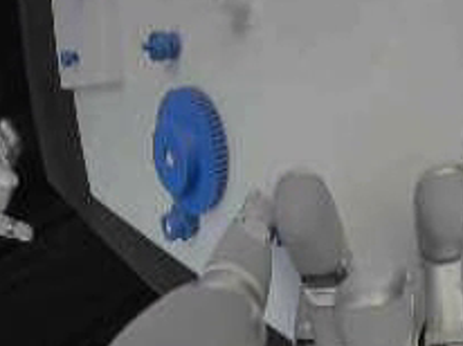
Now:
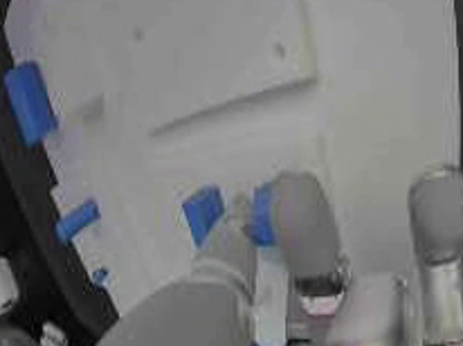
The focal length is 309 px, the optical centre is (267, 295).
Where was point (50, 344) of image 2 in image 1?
[1, 142]
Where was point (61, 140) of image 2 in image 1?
out of view
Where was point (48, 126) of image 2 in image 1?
out of view
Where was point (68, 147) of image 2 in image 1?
out of view
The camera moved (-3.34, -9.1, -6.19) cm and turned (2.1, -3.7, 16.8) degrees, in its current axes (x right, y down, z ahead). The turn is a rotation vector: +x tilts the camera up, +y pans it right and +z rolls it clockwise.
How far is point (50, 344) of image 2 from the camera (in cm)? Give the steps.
Same point in image 1: (1, 142)
Lens distortion: too large to triangulate
Depth by eye ≈ 34.0 cm
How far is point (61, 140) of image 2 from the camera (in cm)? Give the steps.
Same point in image 1: out of view, so can't triangulate
Depth by eye ≈ 24.9 cm
